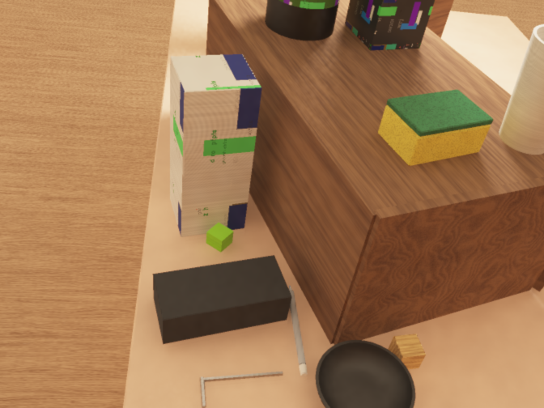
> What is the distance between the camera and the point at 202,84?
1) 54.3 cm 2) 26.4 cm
1
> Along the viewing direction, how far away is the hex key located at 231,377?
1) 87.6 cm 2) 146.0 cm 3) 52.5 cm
3
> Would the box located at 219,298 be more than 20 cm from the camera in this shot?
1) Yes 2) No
1
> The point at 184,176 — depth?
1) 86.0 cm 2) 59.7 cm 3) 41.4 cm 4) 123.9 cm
2
